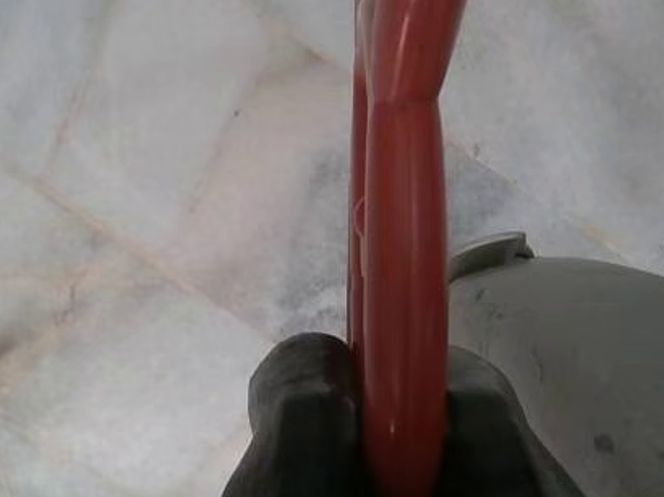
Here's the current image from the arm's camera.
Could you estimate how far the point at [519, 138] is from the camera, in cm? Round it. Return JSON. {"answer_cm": 61}
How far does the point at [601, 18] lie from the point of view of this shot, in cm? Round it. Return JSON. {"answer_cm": 60}
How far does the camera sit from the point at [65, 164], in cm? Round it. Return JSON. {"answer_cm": 65}
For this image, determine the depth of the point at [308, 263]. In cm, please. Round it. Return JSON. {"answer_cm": 64}
